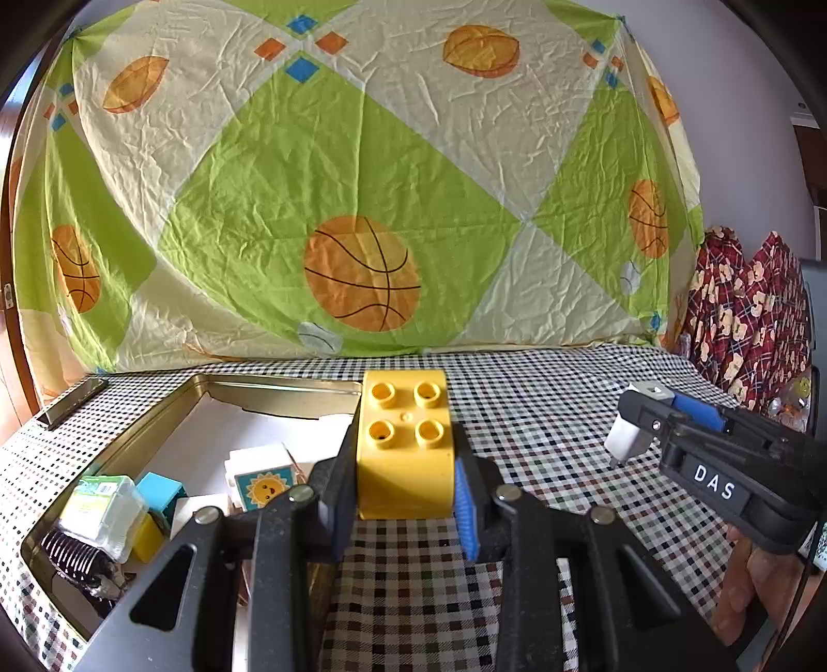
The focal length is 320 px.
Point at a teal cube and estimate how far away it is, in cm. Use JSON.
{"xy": [161, 494], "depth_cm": 15.0}
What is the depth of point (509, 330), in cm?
47.6
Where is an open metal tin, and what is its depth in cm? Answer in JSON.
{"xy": [150, 429], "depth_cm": 21.7}
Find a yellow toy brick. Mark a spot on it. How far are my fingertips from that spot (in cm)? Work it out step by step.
Where the fingertips would meet: at (403, 435), depth ≈ 13.1 cm
Yellow toy brick: at (406, 460), depth ≈ 9.5 cm
Ahead = object depth - fingertip depth = 9.5 - 13.1 = -3.6 cm
Right of the fingertips ≈ 0.1 cm
Down from the fingertips ≈ -0.1 cm
Distance = sqrt(ahead^2 + right^2 + down^2) = sqrt((-3.6)^2 + 0.1^2 + (-0.1)^2) = 3.6 cm
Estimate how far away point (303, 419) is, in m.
0.31
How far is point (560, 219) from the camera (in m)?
0.42
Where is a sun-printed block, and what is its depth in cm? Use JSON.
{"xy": [264, 486], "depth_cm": 16.2}
